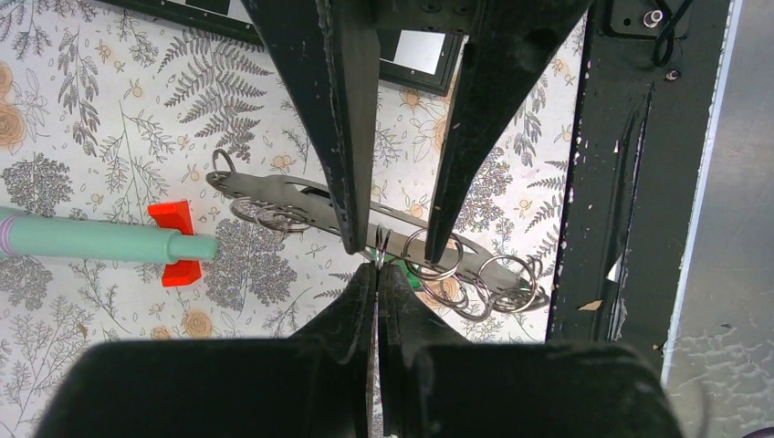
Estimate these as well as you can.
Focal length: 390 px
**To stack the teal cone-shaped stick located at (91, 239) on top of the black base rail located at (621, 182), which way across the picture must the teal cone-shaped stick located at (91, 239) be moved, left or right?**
right

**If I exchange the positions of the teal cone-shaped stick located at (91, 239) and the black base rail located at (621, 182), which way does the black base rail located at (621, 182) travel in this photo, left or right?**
left

